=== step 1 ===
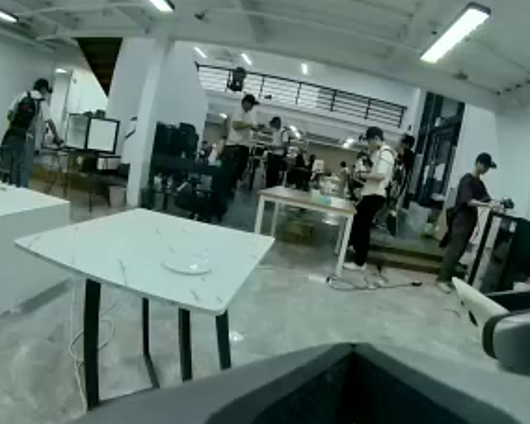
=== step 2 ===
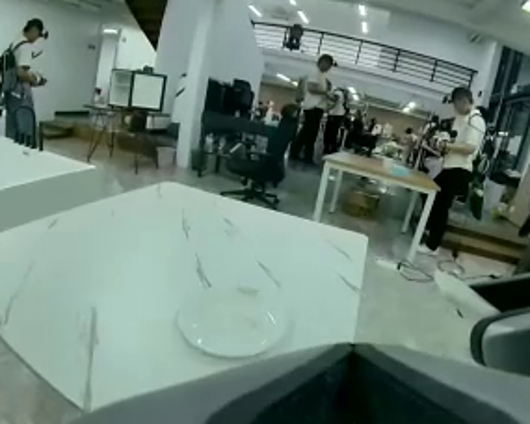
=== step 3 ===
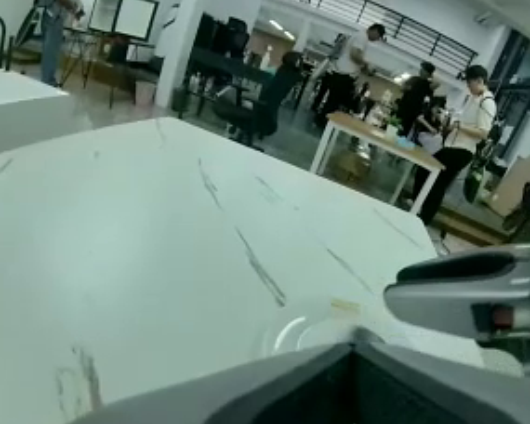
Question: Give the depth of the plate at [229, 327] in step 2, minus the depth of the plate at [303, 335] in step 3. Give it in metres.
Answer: 0.15

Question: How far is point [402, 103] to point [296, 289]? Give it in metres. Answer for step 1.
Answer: 4.38

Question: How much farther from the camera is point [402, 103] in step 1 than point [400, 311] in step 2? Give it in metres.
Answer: 3.20

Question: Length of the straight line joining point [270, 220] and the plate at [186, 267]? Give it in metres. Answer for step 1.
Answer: 3.49

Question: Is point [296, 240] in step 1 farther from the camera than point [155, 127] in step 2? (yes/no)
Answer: no

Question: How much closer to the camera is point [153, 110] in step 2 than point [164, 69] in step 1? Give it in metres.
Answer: 0.83

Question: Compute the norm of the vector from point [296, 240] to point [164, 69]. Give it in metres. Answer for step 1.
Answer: 3.41

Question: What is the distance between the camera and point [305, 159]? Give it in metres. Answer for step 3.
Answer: 3.37

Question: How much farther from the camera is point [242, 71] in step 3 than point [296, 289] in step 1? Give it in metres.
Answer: 0.47

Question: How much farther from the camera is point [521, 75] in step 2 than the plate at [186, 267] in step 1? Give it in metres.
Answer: 2.72

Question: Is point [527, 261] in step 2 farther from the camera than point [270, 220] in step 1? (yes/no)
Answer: no

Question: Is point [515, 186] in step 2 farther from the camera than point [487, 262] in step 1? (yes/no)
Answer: yes

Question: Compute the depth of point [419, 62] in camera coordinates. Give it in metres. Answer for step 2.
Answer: 3.98

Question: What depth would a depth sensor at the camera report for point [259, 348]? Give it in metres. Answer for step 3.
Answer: 0.23

